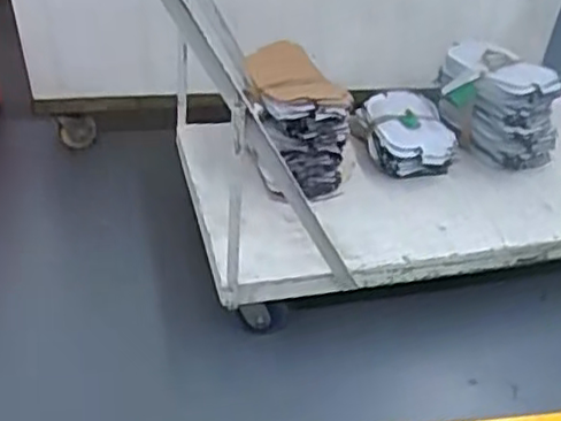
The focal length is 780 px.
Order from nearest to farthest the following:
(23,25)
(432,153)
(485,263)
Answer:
(485,263) → (432,153) → (23,25)

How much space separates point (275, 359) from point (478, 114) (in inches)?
27.93

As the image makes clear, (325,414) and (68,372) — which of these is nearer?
(325,414)

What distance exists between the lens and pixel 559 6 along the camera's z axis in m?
1.811

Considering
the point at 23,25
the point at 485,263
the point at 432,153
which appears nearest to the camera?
the point at 485,263

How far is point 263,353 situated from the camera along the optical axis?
5.117ft

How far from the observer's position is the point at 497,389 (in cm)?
148.0

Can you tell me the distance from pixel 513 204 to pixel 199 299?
0.685 metres

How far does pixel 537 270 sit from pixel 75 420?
1072 millimetres

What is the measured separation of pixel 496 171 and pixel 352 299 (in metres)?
0.445

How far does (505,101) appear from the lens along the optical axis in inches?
62.68

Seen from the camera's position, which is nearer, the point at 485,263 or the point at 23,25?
the point at 485,263

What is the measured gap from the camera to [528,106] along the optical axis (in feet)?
5.248

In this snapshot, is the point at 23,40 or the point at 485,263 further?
the point at 23,40

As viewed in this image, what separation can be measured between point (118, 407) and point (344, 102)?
0.836m

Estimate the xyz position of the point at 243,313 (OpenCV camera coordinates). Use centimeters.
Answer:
(-7.1, 19.6, 148.7)

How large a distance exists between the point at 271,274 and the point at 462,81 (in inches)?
24.43

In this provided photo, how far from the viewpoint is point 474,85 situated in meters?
1.671

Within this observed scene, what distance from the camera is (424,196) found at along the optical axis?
1.649m

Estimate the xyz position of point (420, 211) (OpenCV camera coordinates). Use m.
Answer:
(0.285, 0.001, 1.582)

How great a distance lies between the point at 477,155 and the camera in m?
1.718

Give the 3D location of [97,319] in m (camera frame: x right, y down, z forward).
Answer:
(-0.416, 0.247, 1.786)

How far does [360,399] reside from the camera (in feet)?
5.237
